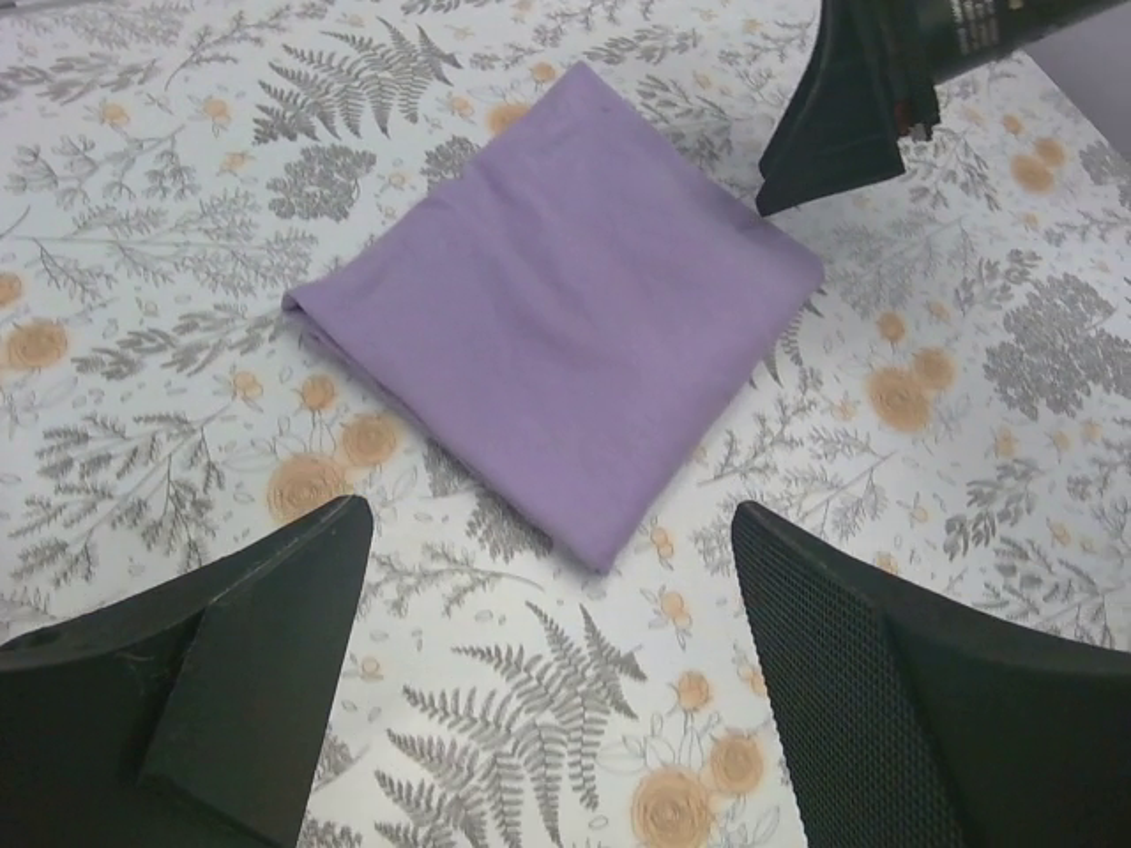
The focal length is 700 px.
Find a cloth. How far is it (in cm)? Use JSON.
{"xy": [571, 308], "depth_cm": 38.7}
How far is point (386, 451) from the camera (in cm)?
36.9
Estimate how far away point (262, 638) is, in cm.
9.8
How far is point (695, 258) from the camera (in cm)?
42.1
